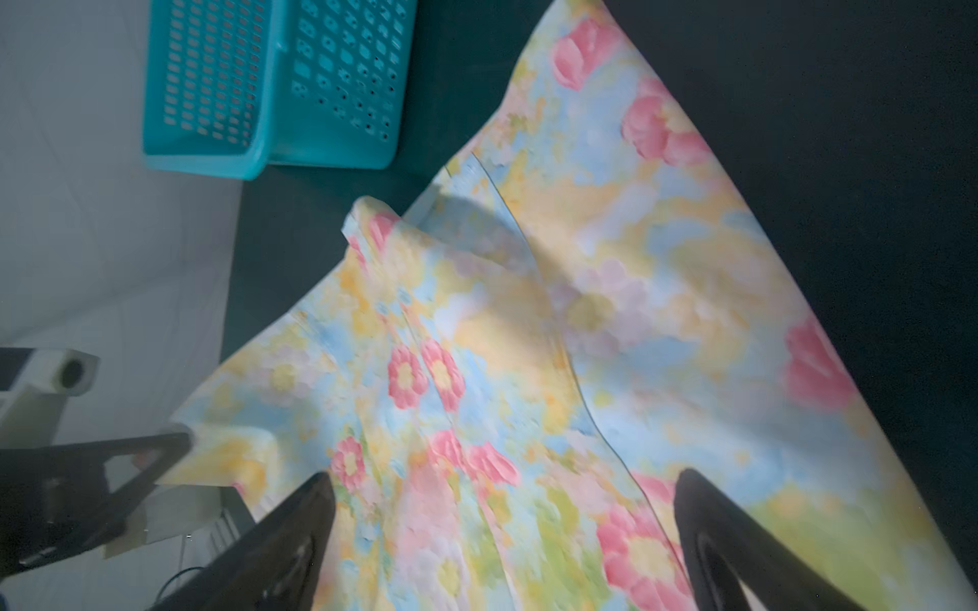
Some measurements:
If the robot shifts sideways to the camera's left, does it go away from or toward the teal plastic basket @ 276,81? Answer: toward
If a printed copy of the photo were rotated by 180 degrees once, where would the teal plastic basket @ 276,81 be, right or left? Answer: right
